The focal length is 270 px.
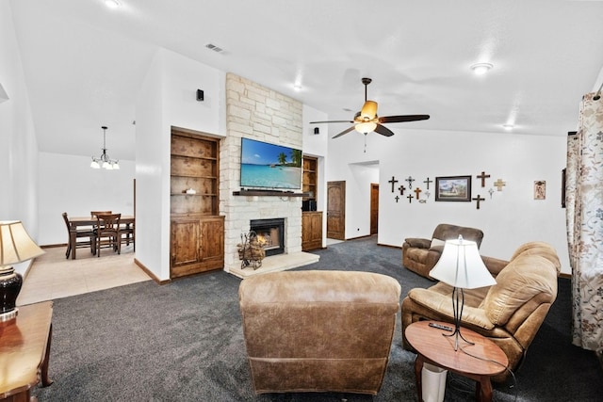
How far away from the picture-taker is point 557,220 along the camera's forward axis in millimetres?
5137

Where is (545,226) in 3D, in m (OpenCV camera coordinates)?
(4.75, 0.49, 5.25)

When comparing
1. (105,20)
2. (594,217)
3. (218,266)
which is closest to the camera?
(594,217)

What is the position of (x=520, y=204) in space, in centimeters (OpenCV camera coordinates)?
(448, 8, 553)

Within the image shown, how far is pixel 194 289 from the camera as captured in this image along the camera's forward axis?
3873mm

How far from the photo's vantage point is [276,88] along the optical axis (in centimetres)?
521

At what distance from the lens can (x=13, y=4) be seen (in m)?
2.86

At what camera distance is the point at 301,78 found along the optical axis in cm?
428

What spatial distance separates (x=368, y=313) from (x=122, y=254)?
6.42 meters

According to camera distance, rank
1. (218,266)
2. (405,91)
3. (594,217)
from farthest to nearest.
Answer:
1. (218,266)
2. (405,91)
3. (594,217)

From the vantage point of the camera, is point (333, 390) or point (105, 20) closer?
point (333, 390)

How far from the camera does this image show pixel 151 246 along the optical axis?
447cm

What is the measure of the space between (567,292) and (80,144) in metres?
10.6

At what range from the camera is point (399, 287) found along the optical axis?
1.54 metres

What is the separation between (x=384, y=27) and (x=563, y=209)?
5246mm

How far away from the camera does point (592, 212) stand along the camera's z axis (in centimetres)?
228

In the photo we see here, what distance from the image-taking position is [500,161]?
5719 millimetres

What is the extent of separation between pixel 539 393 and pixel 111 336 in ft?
11.6

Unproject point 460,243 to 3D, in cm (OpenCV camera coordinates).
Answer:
(102, 27, 174)

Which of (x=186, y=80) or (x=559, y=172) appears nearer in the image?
(x=186, y=80)

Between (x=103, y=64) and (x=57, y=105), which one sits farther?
(x=57, y=105)

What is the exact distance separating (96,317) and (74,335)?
0.38 meters

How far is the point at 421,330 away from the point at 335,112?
542cm
